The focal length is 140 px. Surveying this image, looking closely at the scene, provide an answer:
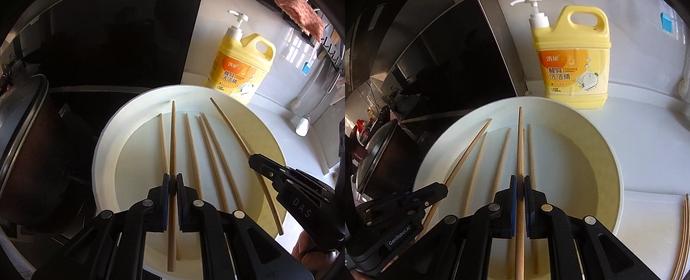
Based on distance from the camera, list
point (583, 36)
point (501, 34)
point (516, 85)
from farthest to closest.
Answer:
point (516, 85), point (501, 34), point (583, 36)

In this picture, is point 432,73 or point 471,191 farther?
point 432,73

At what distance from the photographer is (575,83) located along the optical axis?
228mm

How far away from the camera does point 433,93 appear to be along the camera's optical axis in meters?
0.38

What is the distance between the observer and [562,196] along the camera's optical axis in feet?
0.53

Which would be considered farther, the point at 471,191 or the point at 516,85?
the point at 516,85

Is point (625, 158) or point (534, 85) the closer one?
point (625, 158)

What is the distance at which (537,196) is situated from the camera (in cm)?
8.7

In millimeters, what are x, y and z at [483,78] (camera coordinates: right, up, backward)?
(-79, 143, -295)

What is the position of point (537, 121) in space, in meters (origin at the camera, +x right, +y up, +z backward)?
(0.034, 0.032, -0.242)

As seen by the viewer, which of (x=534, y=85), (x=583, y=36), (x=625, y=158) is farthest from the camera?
(x=534, y=85)

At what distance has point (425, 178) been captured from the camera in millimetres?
198

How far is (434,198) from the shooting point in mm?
122

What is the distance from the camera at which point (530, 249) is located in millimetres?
128

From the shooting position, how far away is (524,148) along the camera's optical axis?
22.6cm

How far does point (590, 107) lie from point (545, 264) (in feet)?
0.96

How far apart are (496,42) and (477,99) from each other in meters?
0.17

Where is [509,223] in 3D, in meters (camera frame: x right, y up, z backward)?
(-0.005, -0.045, -0.065)

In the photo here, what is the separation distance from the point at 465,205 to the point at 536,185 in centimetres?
11.5

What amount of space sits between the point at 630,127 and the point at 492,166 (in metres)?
0.28

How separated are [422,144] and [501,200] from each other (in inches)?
12.42

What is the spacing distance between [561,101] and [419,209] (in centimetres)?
29.2

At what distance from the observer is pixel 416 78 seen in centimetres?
34.6
